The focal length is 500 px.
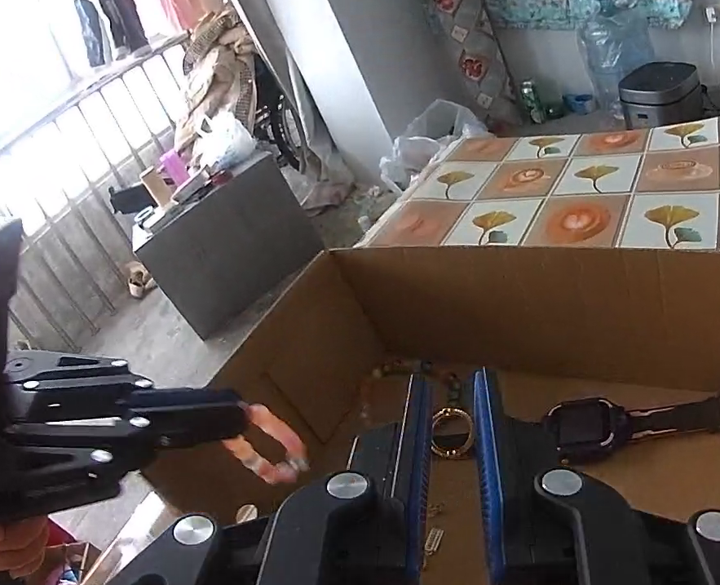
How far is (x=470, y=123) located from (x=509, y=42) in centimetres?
45.2

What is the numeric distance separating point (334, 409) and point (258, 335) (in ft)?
0.309

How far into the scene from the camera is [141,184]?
183.8 centimetres

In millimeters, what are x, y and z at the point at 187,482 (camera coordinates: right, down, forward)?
(-111, 117, 285)

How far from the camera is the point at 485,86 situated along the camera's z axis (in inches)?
70.55

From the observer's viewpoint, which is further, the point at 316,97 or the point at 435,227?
the point at 316,97

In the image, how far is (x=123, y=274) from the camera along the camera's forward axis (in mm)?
2439

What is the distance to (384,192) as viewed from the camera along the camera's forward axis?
184.5 centimetres

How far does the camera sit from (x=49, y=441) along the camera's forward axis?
0.565ft

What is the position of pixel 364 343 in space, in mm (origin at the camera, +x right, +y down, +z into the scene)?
(3, 42, 415)

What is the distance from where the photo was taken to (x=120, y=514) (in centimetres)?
121.5

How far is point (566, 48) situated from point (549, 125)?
1.083 feet

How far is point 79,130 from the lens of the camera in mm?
2199

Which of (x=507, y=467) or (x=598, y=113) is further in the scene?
(x=598, y=113)

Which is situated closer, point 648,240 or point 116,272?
point 648,240

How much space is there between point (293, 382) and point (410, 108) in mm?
1681

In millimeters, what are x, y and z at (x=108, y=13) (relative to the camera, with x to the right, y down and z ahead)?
(-1160, -1171, 1754)

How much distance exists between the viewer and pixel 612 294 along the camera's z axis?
9.93 inches

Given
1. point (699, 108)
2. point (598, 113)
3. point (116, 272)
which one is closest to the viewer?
point (699, 108)

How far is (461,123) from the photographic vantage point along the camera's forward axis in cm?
174.7

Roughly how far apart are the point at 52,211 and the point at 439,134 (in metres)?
1.917

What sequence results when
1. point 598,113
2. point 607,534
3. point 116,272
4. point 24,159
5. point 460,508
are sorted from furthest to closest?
point 116,272, point 24,159, point 598,113, point 460,508, point 607,534

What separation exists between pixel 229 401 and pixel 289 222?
148.4 centimetres
